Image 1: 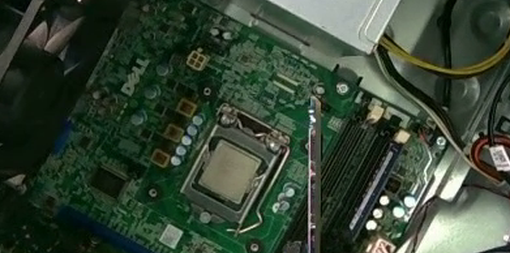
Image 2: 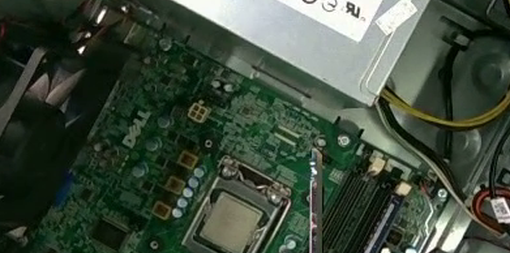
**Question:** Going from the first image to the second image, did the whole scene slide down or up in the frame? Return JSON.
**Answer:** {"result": "down"}

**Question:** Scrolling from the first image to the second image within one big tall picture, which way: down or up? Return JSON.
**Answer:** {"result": "up"}

